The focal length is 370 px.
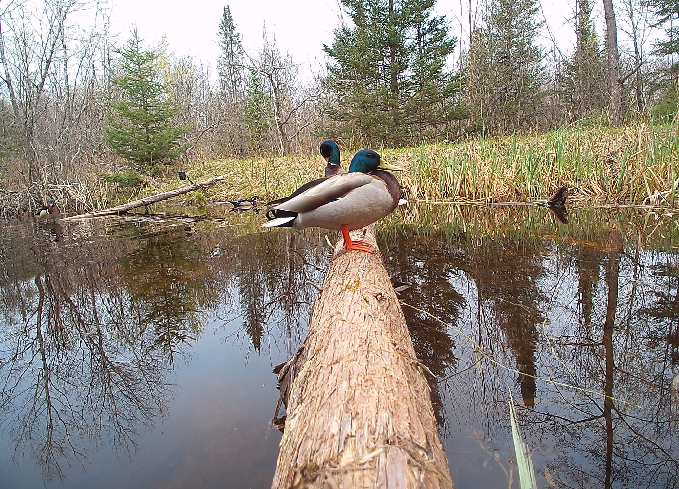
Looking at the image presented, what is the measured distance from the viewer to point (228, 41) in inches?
1245

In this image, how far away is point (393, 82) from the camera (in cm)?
1600

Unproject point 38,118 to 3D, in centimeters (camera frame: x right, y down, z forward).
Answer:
(-1044, -436, 1300)

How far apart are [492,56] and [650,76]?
8.19 meters

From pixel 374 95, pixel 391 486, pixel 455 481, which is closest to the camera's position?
pixel 391 486

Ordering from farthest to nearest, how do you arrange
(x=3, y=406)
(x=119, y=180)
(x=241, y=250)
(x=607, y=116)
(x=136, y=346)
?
(x=119, y=180) → (x=607, y=116) → (x=241, y=250) → (x=136, y=346) → (x=3, y=406)

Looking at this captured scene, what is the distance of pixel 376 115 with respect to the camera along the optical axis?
1551cm

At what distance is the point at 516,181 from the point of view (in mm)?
6465

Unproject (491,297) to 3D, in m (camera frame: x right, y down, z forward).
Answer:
(1.04, 0.37, 2.57)

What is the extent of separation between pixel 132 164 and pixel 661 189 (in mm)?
15135

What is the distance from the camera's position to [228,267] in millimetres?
4004

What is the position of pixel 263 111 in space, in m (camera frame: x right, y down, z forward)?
(-3.38, -5.89, 16.64)

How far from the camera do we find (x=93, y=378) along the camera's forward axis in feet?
6.75

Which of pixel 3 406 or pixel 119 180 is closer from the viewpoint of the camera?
pixel 3 406

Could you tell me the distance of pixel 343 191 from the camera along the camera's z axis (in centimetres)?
263

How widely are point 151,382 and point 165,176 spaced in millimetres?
13902

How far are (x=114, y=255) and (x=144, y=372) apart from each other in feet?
11.2

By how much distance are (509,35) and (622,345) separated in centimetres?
1869

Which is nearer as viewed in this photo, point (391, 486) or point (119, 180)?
point (391, 486)

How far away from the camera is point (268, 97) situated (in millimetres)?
16672

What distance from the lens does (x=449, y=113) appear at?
15.3m

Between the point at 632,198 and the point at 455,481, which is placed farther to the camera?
the point at 632,198

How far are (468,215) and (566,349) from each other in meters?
4.22
